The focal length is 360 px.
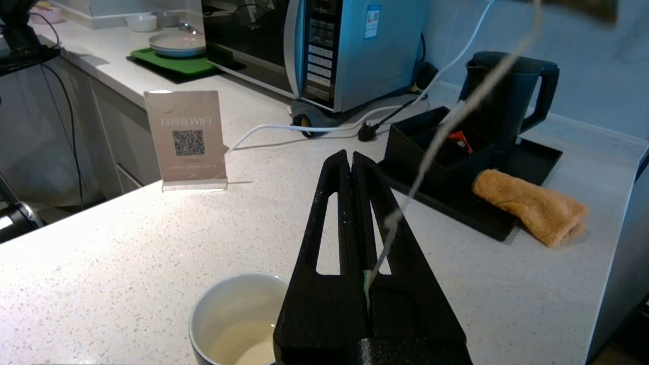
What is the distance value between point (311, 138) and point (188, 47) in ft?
1.904

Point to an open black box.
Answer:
(423, 144)

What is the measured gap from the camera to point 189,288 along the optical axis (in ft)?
1.367

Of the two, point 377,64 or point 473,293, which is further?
point 377,64

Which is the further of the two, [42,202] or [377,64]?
[42,202]

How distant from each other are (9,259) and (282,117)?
0.535m

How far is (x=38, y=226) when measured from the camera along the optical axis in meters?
1.038

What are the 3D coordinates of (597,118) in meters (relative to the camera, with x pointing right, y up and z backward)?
(0.579, 0.136, -0.763)

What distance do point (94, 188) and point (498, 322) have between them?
5.896ft

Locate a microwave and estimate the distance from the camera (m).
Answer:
(352, 41), 0.708 m

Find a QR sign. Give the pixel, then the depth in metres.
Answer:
[186, 137], 0.532 metres

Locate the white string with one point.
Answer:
(480,94)

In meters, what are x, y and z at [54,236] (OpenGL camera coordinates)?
(-0.356, -0.072, -0.465)

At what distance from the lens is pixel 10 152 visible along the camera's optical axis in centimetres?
139.1

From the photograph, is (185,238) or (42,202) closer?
(185,238)

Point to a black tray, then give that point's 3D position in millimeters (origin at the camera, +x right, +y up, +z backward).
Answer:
[539,158], at (434, 49, -727)

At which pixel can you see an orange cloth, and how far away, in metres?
(533, 205), 0.529 metres

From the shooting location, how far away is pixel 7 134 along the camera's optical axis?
136.3cm

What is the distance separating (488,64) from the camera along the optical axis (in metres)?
0.613

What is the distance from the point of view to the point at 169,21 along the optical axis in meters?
1.460

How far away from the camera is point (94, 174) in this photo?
1.623 meters

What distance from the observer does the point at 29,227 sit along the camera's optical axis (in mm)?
1028

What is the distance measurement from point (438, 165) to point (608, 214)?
299mm
